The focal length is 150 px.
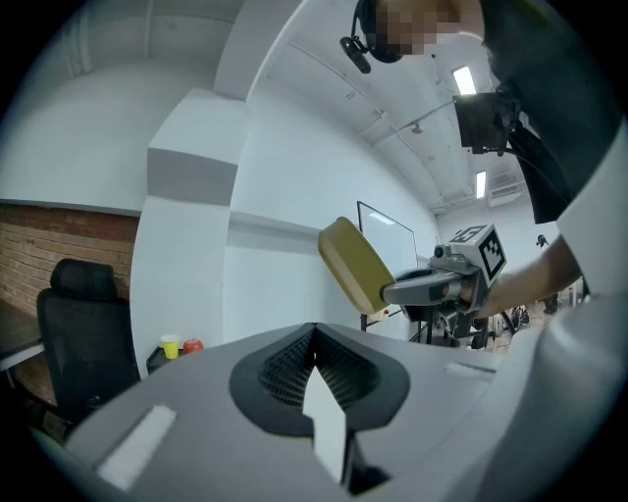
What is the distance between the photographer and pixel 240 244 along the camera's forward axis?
31.55 inches

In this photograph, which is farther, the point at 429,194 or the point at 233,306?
the point at 429,194

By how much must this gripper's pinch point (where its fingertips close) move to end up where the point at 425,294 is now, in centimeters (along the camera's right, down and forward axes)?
(12.2, -0.2, 3.6)

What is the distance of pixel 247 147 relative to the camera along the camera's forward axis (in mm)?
753

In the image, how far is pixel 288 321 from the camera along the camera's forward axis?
89.1cm

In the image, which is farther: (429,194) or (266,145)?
(429,194)

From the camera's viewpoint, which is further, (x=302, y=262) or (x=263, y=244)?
(x=302, y=262)

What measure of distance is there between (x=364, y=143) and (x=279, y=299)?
2.135 m

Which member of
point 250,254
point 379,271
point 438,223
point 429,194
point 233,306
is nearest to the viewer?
point 379,271

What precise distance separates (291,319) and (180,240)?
2.493 ft

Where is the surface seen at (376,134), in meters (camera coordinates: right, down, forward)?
(0.844, -1.585, 1.628)

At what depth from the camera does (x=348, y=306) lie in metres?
1.201

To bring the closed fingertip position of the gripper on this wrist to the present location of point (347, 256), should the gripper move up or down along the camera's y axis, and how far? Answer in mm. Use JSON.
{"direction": "up", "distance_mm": 46}

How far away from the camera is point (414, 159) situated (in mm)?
1927

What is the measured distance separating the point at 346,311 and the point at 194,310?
1.068m

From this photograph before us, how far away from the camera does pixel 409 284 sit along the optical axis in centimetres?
15.9

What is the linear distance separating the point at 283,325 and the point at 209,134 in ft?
3.551

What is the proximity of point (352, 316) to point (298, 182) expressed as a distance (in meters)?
1.154

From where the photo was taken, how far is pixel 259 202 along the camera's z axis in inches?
29.46

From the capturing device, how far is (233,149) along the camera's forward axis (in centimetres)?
52.2

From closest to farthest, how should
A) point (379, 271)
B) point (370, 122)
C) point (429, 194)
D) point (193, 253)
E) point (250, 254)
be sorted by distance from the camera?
point (379, 271), point (193, 253), point (250, 254), point (370, 122), point (429, 194)

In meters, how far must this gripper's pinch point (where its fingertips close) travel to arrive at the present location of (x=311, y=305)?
0.952

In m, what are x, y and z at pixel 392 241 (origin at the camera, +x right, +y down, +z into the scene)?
(0.692, -0.081, 1.230)

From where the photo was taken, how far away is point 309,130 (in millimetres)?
1106

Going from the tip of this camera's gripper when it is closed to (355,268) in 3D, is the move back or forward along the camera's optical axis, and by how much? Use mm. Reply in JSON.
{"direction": "forward", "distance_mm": 85}

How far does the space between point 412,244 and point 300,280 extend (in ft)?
4.556

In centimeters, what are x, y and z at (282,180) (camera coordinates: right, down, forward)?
(-19.9, -43.4, 85.7)
